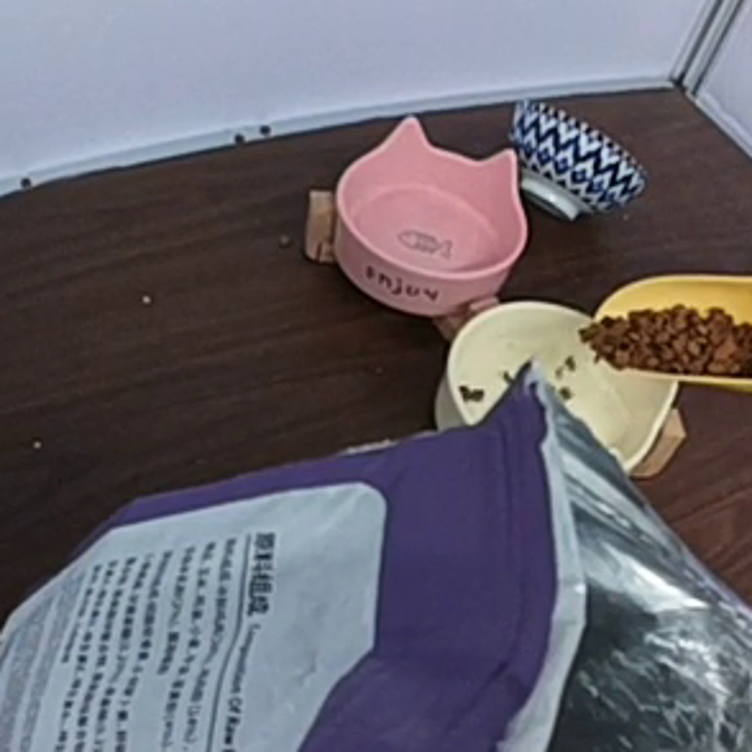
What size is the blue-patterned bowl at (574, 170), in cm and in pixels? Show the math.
True size ≈ 9.8 cm
Edges: (513, 140), (632, 199)
Size in pixels = √((632 − 513)² + (199 − 140)²) = 133 px
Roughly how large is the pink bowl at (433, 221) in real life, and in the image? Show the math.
True size ≈ 12.5 cm
Edges: (338, 190), (520, 252)
Size in pixels = √((520 − 338)² + (252 − 190)²) = 192 px
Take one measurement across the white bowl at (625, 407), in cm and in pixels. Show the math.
True size ≈ 12.9 cm
Edges: (449, 355), (671, 404)
Size in pixels = √((671 − 449)² + (404 − 355)²) = 227 px
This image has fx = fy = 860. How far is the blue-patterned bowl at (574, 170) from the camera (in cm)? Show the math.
Depth = focal length × true size / size in pixels = 860 × 9.8 / 133 = 63.4 cm
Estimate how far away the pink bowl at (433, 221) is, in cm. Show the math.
Depth = focal length × true size / size in pixels = 860 × 12.5 / 192 = 56.0 cm
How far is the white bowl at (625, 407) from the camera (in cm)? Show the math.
Depth = focal length × true size / size in pixels = 860 × 12.9 / 227 = 48.9 cm
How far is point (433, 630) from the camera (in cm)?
13.4
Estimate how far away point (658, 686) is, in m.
0.137
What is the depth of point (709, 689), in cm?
14.1
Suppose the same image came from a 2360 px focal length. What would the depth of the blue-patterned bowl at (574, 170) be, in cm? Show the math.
Depth = focal length × true size / size in pixels = 2360 × 9.8 / 133 = 173.9 cm
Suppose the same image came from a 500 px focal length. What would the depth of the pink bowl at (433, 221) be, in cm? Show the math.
Depth = focal length × true size / size in pixels = 500 × 12.5 / 192 = 32.6 cm
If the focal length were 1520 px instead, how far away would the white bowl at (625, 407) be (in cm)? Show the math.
Depth = focal length × true size / size in pixels = 1520 × 12.9 / 227 = 86.4 cm
